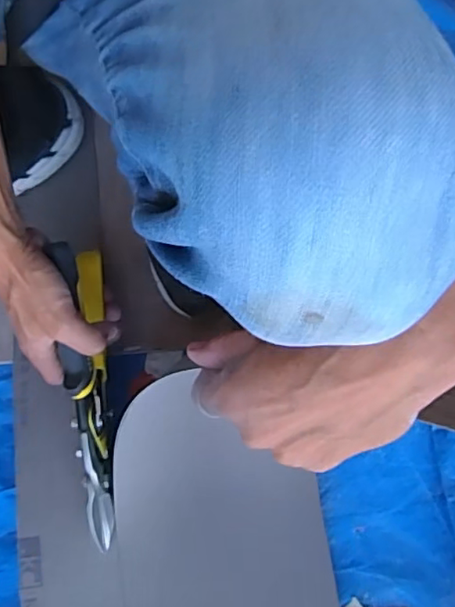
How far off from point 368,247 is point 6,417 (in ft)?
1.514

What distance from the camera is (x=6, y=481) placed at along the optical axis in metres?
0.520

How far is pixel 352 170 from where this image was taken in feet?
0.499

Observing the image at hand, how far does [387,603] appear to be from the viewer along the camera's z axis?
50.6 cm

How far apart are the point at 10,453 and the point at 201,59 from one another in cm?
45.2

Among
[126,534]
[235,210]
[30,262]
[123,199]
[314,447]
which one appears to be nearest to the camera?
[235,210]

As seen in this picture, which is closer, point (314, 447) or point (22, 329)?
point (314, 447)

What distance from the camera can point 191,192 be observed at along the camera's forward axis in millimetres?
167

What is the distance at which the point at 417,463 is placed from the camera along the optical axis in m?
0.529

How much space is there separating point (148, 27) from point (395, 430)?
0.203 metres

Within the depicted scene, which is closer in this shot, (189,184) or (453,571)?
(189,184)

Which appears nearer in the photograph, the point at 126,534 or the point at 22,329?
the point at 22,329

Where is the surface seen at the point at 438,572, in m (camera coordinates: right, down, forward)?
(0.182, 0.233, 0.512)

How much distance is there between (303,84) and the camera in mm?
152

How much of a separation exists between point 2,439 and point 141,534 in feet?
0.507

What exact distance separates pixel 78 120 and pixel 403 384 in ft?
1.456

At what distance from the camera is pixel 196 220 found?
0.556ft

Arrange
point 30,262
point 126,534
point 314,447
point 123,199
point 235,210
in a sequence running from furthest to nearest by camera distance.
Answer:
point 123,199, point 126,534, point 30,262, point 314,447, point 235,210

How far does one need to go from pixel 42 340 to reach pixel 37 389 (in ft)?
0.339

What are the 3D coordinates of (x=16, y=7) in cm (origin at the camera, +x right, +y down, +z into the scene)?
(-14.7, -20.5, 40.3)

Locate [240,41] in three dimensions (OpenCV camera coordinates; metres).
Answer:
(0.004, -0.075, 0.167)

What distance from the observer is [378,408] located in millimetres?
263

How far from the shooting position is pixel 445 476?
52.0 cm
